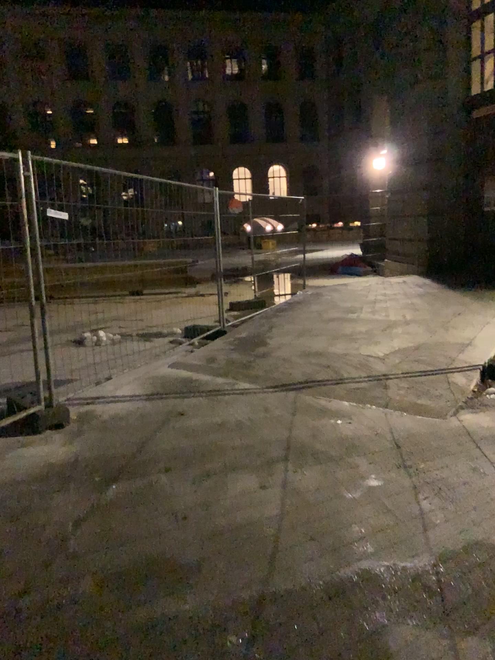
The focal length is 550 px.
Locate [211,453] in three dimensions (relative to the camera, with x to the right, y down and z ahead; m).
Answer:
(-0.22, 0.84, 3.51)

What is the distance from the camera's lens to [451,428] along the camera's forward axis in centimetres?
379

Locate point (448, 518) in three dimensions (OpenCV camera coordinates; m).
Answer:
(0.98, 0.95, 2.66)

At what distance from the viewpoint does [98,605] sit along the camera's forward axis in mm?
2098

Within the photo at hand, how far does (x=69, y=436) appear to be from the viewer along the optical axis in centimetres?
384

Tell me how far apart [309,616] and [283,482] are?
1083 millimetres

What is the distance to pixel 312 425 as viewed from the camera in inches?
156

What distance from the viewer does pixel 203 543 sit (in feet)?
8.18

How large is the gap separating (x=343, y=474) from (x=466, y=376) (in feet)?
7.40

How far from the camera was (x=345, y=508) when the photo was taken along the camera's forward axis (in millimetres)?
2770

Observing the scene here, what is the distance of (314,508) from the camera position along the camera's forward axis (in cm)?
278

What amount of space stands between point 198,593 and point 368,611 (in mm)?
654

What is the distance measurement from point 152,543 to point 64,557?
0.38m

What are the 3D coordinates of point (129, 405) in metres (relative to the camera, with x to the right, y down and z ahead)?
(-0.96, 0.67, 4.48)

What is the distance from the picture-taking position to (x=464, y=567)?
7.46 feet

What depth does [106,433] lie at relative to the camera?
3.89 meters

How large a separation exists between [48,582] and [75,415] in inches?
82.7
